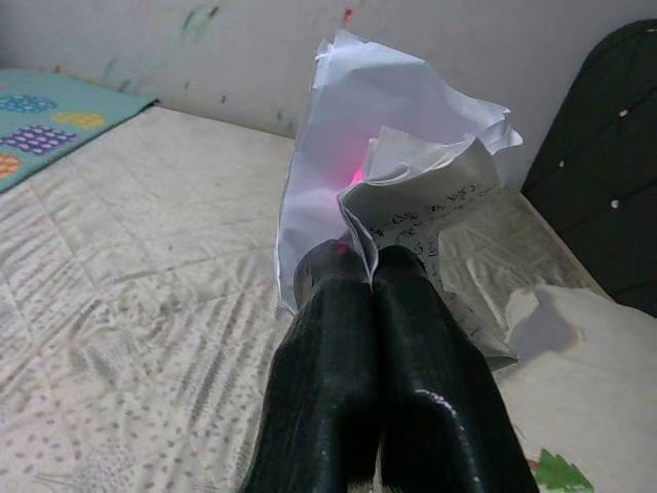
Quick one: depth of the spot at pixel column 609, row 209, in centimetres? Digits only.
94
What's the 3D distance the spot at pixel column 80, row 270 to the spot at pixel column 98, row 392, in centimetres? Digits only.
23
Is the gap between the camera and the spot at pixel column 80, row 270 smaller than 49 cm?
No
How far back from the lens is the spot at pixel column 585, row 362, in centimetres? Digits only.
47
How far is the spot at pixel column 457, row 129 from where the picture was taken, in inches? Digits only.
4
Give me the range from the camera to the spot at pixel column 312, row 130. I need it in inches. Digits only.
4
